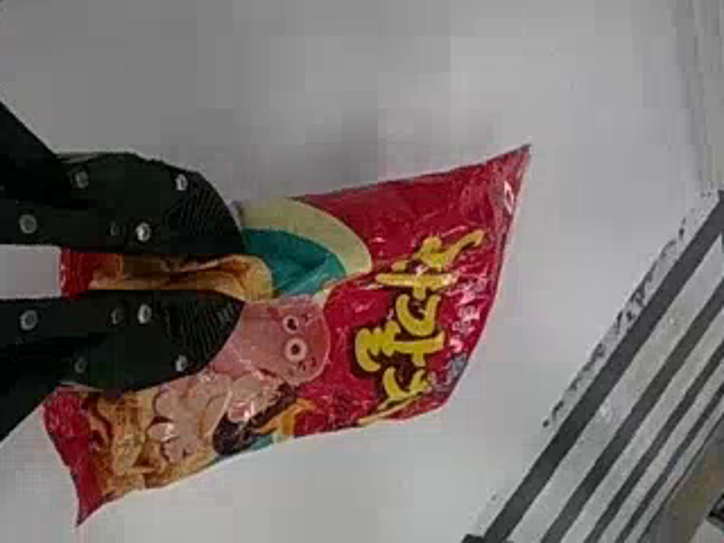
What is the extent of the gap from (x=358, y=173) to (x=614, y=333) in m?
2.610

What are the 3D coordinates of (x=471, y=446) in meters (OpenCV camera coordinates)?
(0.113, 0.180, 0.498)

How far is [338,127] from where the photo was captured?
10.81 inches

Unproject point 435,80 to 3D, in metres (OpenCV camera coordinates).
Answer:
(0.045, -0.117, 0.297)

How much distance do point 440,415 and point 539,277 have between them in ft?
0.514

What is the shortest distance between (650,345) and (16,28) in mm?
3339

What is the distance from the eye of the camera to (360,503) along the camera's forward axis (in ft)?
1.393

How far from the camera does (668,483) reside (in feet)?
15.703

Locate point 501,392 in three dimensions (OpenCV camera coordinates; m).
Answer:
(0.141, 0.122, 0.488)

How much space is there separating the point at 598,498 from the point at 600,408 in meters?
1.182

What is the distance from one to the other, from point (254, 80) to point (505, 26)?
0.173 meters

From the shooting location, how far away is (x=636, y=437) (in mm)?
3492

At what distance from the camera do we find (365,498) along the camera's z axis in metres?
0.426

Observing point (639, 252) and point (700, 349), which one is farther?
point (700, 349)

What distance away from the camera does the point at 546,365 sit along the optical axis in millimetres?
522

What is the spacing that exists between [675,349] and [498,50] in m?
3.608

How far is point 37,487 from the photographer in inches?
10.84

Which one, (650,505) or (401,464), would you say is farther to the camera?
(650,505)

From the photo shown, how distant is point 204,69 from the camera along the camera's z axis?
0.760 ft

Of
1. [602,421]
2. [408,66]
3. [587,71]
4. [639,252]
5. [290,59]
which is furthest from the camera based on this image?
[602,421]

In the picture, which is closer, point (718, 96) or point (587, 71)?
point (587, 71)

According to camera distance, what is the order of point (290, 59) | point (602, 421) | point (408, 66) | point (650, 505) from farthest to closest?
1. point (650, 505)
2. point (602, 421)
3. point (408, 66)
4. point (290, 59)

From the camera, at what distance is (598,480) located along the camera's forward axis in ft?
10.974
